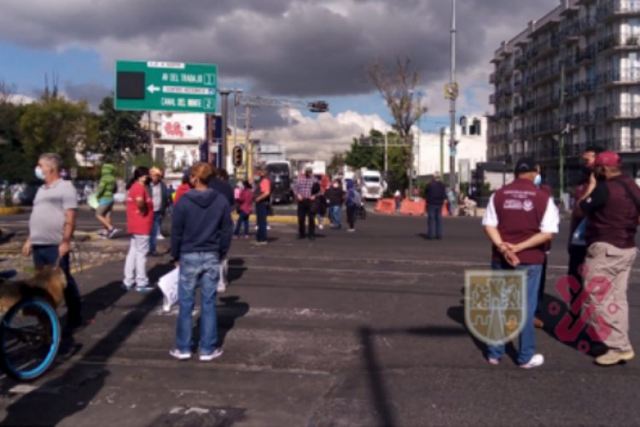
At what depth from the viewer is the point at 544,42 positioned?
75562 mm

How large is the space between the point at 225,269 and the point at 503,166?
4544 centimetres

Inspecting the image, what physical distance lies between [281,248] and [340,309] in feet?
22.7

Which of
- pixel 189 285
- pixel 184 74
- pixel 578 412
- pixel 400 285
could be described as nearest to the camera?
pixel 578 412

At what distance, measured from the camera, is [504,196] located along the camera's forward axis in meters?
6.52

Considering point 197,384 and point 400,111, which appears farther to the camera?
point 400,111

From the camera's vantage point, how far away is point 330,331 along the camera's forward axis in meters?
8.04

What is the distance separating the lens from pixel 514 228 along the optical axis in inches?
253

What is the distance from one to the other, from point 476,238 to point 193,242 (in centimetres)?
1466

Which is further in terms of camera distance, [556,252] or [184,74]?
[184,74]

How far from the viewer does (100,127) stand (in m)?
71.4

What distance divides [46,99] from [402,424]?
62.0 meters

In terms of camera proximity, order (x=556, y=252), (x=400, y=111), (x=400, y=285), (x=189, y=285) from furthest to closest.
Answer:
(x=400, y=111)
(x=556, y=252)
(x=400, y=285)
(x=189, y=285)

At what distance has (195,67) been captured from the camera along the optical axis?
20219mm

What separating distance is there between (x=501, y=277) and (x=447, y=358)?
3.13ft

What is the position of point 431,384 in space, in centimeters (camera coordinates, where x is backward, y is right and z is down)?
(-609, 93, 142)

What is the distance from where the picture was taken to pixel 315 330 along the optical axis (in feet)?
26.7

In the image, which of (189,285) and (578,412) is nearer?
(578,412)

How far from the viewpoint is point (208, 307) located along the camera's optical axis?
6855 mm

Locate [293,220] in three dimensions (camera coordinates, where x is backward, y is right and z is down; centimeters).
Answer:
(-2641, -97, 26)

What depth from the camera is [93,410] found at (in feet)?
18.0

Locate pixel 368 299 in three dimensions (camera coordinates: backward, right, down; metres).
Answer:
(-9.95, 0.66, 1.17)

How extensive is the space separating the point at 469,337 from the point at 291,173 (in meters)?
49.6
